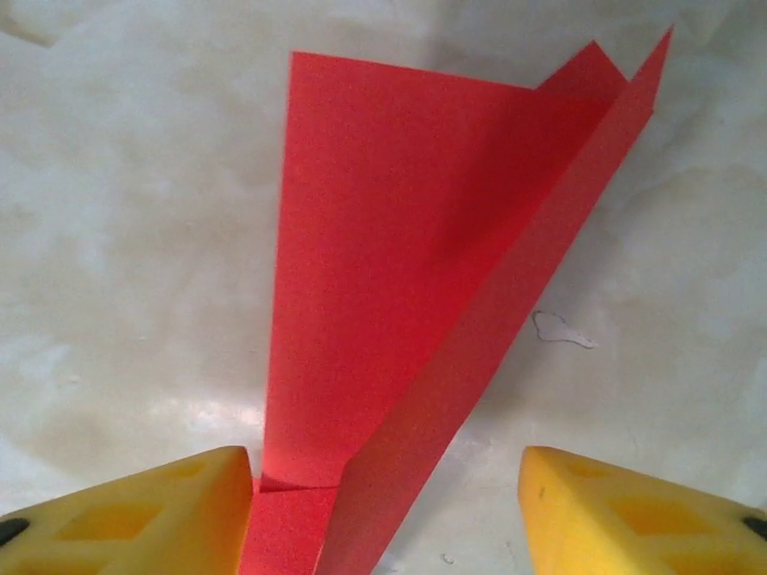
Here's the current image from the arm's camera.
**Question:** How much should the hand move in the plane normal to the approach direction to point right at the paper at 396,240, in cm? Use signs: + is left and down.
**Answer:** -0.2, -3.7

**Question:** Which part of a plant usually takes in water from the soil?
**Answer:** The roots

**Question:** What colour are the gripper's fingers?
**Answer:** Yellow

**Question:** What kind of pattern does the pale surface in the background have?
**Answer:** Mottled, marble-like blotches

**Question:** how far in front of the tool tip is the paper at 396,240, along the approach
Answer in cm.
**Answer:** 3.1

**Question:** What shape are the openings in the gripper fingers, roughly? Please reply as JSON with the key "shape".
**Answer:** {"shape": "four-sided"}

